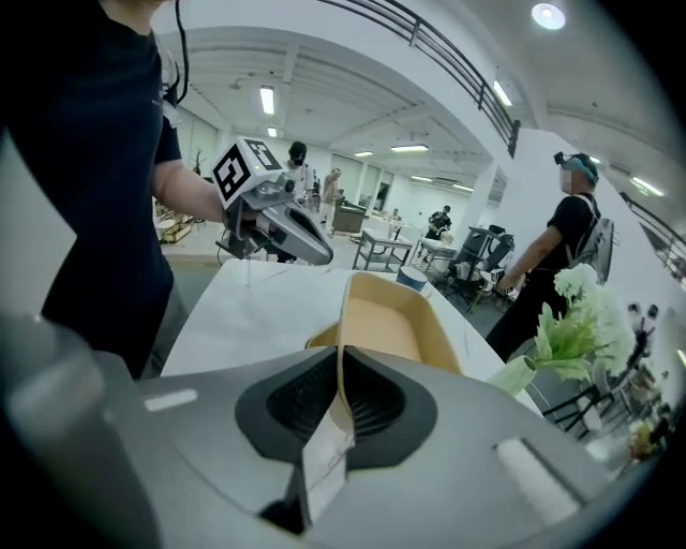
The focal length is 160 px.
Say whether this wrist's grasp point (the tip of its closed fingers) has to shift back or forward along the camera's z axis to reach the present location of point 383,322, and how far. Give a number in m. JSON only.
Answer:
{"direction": "forward", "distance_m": 0.080}

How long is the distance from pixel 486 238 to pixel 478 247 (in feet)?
0.573

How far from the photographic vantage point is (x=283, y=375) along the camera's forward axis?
64 mm

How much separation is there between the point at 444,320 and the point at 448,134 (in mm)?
3629

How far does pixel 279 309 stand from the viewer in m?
0.321

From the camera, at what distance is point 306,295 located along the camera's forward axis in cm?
38.2

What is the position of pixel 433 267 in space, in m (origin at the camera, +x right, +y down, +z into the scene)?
(1.763, -0.022, 2.930)

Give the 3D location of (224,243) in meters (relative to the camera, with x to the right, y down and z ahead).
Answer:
(-0.184, -0.038, 0.216)

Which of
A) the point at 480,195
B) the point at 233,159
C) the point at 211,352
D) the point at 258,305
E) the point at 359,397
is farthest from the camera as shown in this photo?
the point at 480,195

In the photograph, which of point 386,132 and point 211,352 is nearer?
point 211,352

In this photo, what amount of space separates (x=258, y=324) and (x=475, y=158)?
447.2 centimetres

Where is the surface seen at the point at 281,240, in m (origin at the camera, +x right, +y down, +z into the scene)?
(-0.075, -0.034, 0.187)

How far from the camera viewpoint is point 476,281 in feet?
5.824

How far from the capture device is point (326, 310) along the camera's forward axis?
355 mm

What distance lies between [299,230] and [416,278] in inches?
12.63

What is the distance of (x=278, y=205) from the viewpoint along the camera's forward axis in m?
0.196

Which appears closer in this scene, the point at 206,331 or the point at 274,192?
the point at 274,192

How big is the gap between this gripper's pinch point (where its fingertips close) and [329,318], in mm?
237

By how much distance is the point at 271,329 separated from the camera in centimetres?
27.4

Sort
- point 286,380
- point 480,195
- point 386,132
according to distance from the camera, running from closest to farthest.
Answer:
1. point 286,380
2. point 480,195
3. point 386,132

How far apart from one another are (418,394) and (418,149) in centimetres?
427.2

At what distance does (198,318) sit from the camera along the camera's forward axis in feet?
0.766

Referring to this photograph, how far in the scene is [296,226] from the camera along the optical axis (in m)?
0.194

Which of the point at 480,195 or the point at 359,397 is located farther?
the point at 480,195

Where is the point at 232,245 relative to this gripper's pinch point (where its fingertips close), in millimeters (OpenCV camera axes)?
(-157, -88, 103)

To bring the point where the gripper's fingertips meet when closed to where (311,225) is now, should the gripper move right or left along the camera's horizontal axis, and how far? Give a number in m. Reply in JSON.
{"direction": "left", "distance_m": 0.039}

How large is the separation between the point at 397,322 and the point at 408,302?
3.1 centimetres
